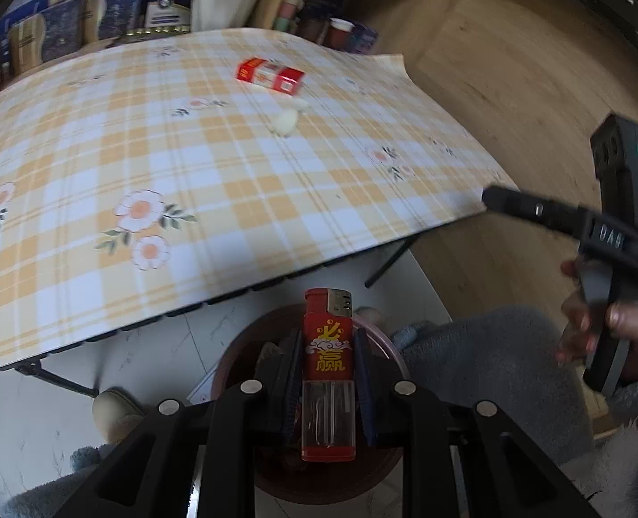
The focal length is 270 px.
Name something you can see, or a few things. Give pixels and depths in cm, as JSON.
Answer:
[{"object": "dark brown trash bin", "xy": [239, 356], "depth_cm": 29.8}, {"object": "red lighter", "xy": [328, 378], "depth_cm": 10.1}]

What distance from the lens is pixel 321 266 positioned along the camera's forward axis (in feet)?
0.664

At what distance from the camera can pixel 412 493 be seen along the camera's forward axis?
3.9 centimetres

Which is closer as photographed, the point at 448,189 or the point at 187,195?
the point at 187,195

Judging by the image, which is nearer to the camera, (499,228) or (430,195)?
(430,195)

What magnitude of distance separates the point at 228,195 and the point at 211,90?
0.189 metres

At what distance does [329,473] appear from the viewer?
0.297 m

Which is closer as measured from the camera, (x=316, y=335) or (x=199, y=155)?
(x=316, y=335)

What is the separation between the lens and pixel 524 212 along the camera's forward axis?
0.126m

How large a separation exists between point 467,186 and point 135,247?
1.425ft

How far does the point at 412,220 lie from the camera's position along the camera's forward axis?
0.266 meters

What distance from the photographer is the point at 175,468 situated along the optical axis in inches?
1.88

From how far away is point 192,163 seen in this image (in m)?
0.204

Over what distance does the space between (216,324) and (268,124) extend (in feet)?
1.623

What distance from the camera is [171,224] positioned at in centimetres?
16.9

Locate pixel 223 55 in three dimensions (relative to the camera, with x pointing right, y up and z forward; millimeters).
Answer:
(-165, 349, 351)

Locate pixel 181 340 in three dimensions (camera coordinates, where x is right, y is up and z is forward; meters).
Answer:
(-0.320, -0.187, 0.559)

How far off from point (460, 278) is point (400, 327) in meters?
0.268
